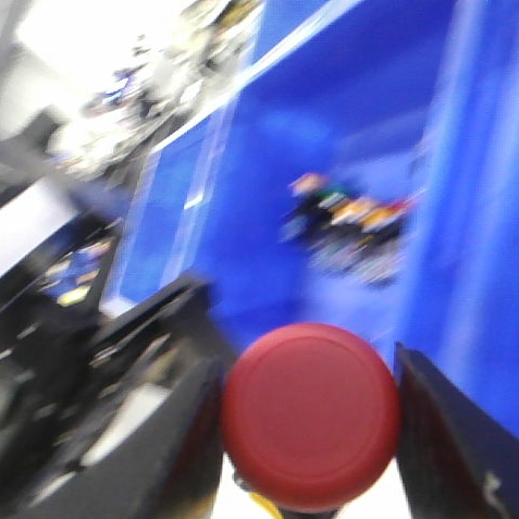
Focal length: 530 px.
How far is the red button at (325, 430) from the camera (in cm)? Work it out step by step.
True size ≈ 3.4 cm
Edges: (246, 351), (375, 480)
Size in pixels = √((375 − 246)² + (480 − 351)²) = 182 px
Depth = focal length × true size / size in pixels = 530 × 3.4 / 182 = 9.9 cm
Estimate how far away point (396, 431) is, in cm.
10.1
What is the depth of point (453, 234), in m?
0.264
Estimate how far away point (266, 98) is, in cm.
61.9
